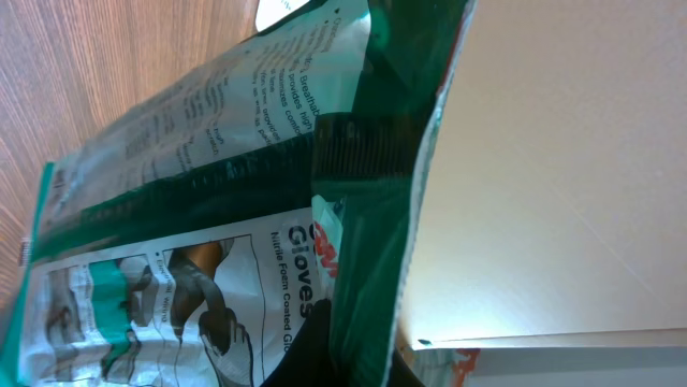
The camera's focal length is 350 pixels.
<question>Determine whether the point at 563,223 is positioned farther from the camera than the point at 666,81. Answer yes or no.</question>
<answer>yes</answer>
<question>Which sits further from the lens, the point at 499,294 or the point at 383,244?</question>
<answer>the point at 499,294</answer>
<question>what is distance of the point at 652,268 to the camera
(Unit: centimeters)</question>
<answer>45.1cm</answer>
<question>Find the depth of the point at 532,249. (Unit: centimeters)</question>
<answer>55.8cm</answer>
